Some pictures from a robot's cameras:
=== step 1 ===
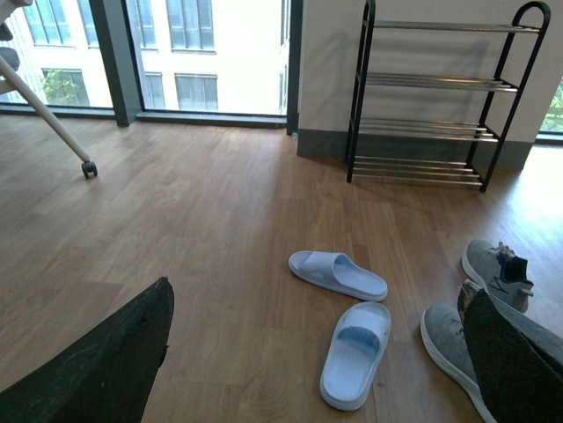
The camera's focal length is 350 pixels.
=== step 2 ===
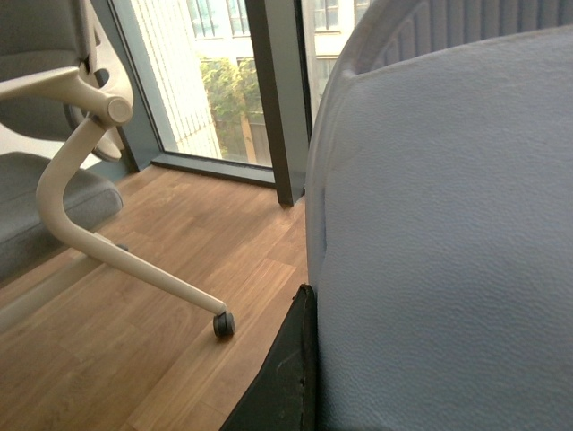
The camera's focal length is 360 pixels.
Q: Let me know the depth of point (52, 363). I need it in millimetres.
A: 802 mm
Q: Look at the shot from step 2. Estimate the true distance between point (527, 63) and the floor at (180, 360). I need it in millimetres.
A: 809 mm
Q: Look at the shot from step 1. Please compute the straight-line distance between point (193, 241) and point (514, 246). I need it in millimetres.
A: 861 mm
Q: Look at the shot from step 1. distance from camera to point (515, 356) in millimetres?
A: 77 mm
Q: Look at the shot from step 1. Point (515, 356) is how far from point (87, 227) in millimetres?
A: 1119 mm
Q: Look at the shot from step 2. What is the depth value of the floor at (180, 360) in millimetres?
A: 755 mm
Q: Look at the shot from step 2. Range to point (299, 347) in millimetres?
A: 62 mm
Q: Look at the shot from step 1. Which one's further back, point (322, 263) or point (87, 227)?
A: point (87, 227)
